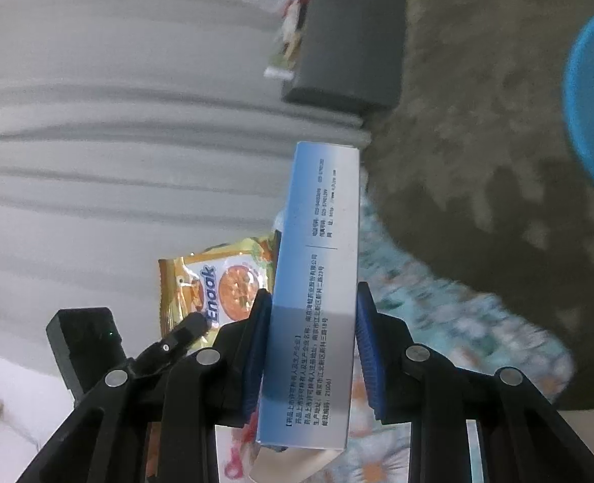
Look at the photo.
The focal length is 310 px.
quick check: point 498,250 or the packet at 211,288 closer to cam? packet at 211,288
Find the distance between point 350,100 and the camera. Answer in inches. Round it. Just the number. 46
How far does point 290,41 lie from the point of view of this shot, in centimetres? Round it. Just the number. 106
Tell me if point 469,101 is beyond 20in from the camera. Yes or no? Yes.
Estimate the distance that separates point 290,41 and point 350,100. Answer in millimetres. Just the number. 344
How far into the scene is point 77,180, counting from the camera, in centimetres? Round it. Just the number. 111
